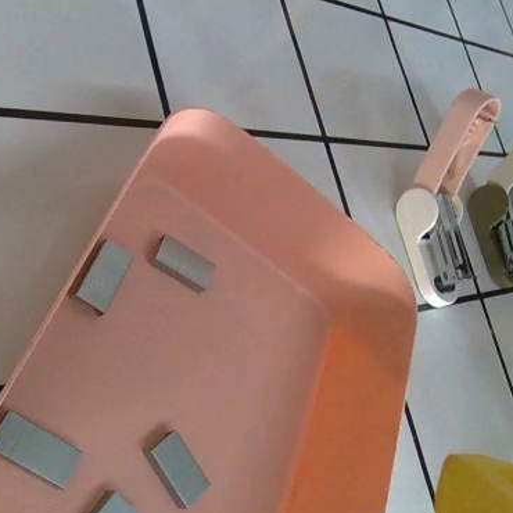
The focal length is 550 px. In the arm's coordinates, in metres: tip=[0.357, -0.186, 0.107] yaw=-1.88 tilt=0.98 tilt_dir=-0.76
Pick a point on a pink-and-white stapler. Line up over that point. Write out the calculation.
Pink-and-white stapler: at (438, 229)
Going straight down, the gripper lands at: (38, 489)
Error right in the picture ≈ 0.199 m
Error up in the picture ≈ 0.135 m
Picture right, in the arm's axes = (cos(yaw), sin(yaw)) = (cos(-1.88), sin(-1.88)) = (-0.304, -0.953)
Picture up, in the arm's axes = (-sin(yaw), cos(yaw)) = (0.953, -0.304)
Move = error right × picture right + error up × picture up = 0.199 × (-0.304, -0.953) + 0.135 × (0.953, -0.304) = (0.068, -0.231) m
Target = tip + move = (0.357, -0.186) + (0.068, -0.231) = (0.425, -0.417) m
Length of the move = √(0.068² + (-0.231)²) = 0.241 m
Already lined up (within 0.02 m)? 0.241 ≥ 0.02, so no
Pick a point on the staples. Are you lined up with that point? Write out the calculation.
Staples: at (178, 467)
Going straight down, the gripper lands at: (38, 489)
Error right in the picture ≈ 0.049 m
Error up in the picture ≈ 0.008 m
Picture right, in the arm's axes = (cos(yaw), sin(yaw)) = (cos(-1.88), sin(-1.88)) = (-0.304, -0.953)
Picture up, in the arm's axes = (-sin(yaw), cos(yaw)) = (0.953, -0.304)
Move = error right × picture right + error up × picture up = 0.049 × (-0.304, -0.953) + 0.008 × (0.953, -0.304) = (-0.007, -0.049) m
Target = tip + move = (0.357, -0.186) + (-0.007, -0.049) = (0.350, -0.235) m
Length of the move = √((-0.007)² + (-0.049)²) = 0.049 m
Lined up (within 0.02 m)? 0.049 ≥ 0.02, so no
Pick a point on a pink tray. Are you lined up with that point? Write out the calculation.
Pink tray: at (369, 361)
Going straight down, the gripper lands at: (38, 489)
Error right in the picture ≈ 0.127 m
Error up in the picture ≈ 0.052 m
Picture right, in the arm's axes = (cos(yaw), sin(yaw)) = (cos(-1.88), sin(-1.88)) = (-0.304, -0.953)
Picture up, in the arm's axes = (-sin(yaw), cos(yaw)) = (0.953, -0.304)
Move = error right × picture right + error up × picture up = 0.127 × (-0.304, -0.953) + 0.052 × (0.953, -0.304) = (0.011, -0.137) m
Target = tip + move = (0.357, -0.186) + (0.011, -0.137) = (0.368, -0.323) m
Length of the move = √(0.011² + (-0.137)²) = 0.137 m
Lined up (within 0.02 m)? 0.137 ≥ 0.02, so no
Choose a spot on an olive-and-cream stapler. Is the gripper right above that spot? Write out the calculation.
Olive-and-cream stapler: at (508, 215)
Going straight down, the gripper lands at: (38, 489)
Error right in the picture ≈ 0.274 m
Error up in the picture ≈ 0.164 m
Picture right, in the arm's axes = (cos(yaw), sin(yaw)) = (cos(-1.88), sin(-1.88)) = (-0.304, -0.953)
Picture up, in the arm's axes = (-sin(yaw), cos(yaw)) = (0.953, -0.304)
Move = error right × picture right + error up × picture up = 0.274 × (-0.304, -0.953) + 0.164 × (0.953, -0.304) = (0.073, -0.311) m
Target = tip + move = (0.357, -0.186) + (0.073, -0.311) = (0.430, -0.497) m
Length of the move = √(0.073² + (-0.311)²) = 0.319 m
Lined up (within 0.02 m)? 0.319 ≥ 0.02, so no
